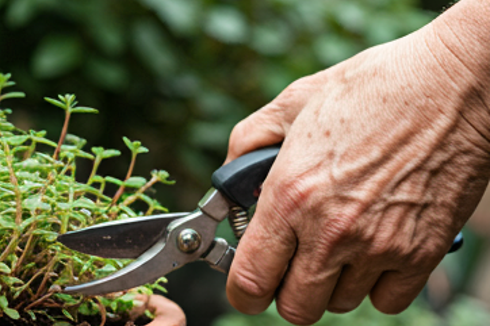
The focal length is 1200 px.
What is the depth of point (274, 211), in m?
0.655
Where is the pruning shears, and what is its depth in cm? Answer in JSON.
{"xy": [179, 231], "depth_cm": 65.2}
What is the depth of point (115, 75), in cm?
104.5
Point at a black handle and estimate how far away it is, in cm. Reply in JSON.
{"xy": [255, 175], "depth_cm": 66.6}
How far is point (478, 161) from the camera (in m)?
0.659
